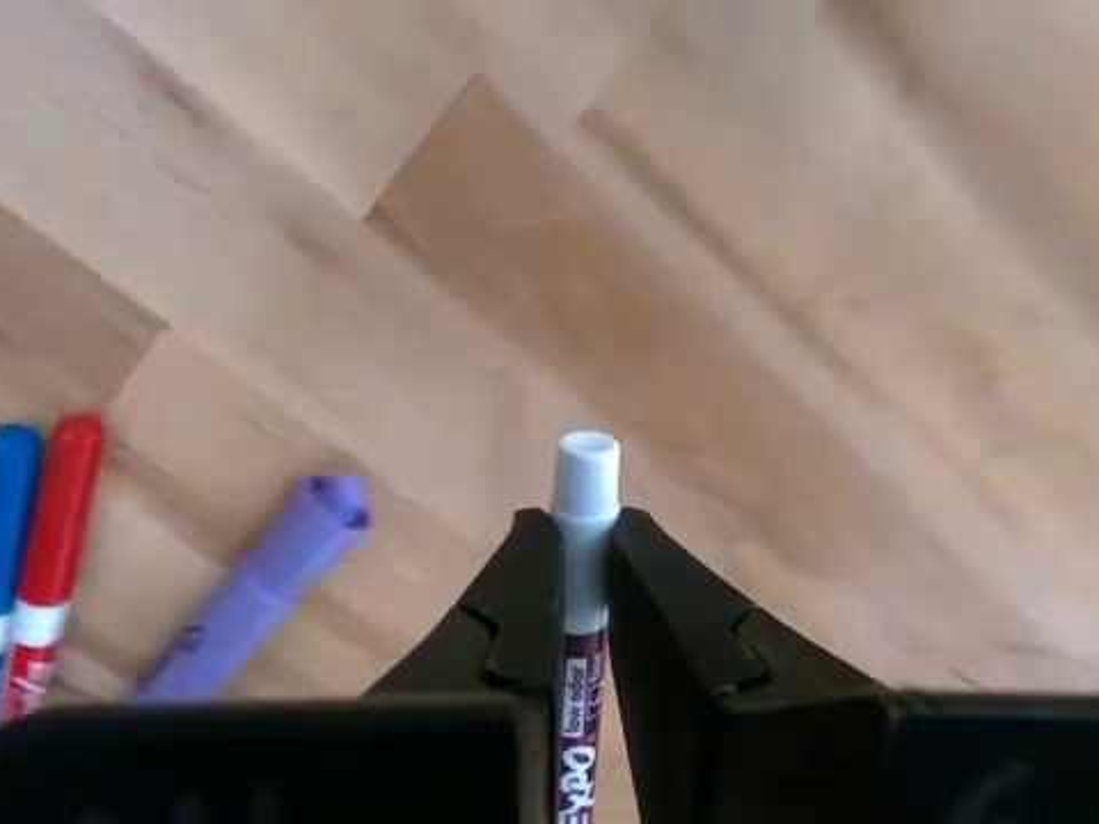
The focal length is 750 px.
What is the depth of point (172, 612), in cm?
19.1
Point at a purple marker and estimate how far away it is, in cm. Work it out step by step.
Position in the image: (250, 589)
Edges: (232, 577), (284, 619)
Apparent span = √((284 - 232)² + (619 - 577)²) = 67 px
Physical span ≈ 1.6 cm
Distance from the camera = focal length × physical span / apparent span = 750 × 1.6 / 67 = 17.9 cm
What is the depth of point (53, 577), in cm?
17.5
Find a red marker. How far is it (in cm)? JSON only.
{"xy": [44, 561], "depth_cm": 17.3}
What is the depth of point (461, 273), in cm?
16.6
